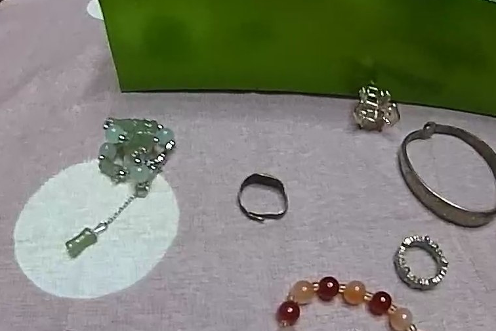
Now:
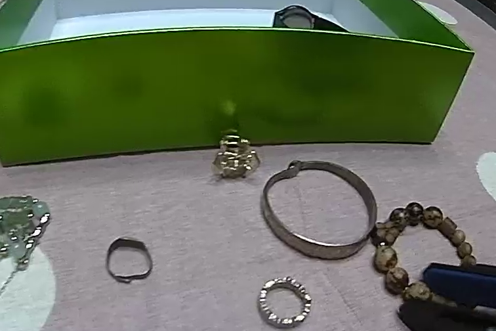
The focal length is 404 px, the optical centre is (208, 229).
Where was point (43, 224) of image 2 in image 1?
[167, 152]
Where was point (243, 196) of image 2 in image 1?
[379, 149]
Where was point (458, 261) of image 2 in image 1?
out of view
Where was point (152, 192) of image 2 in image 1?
[286, 132]
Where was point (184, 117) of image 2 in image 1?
[325, 60]
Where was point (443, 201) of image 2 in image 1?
out of view
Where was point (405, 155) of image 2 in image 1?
out of view
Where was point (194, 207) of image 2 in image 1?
[330, 153]
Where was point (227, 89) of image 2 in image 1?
[373, 37]
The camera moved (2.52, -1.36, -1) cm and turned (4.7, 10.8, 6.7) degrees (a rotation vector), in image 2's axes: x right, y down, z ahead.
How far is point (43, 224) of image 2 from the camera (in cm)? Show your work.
Same point in image 1: (167, 152)
Lens distortion: too large to triangulate
Estimated depth ≈ 18.6 cm
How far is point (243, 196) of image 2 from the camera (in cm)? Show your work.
Same point in image 1: (379, 149)
Lens distortion: too large to triangulate
Estimated depth ≈ 20.3 cm
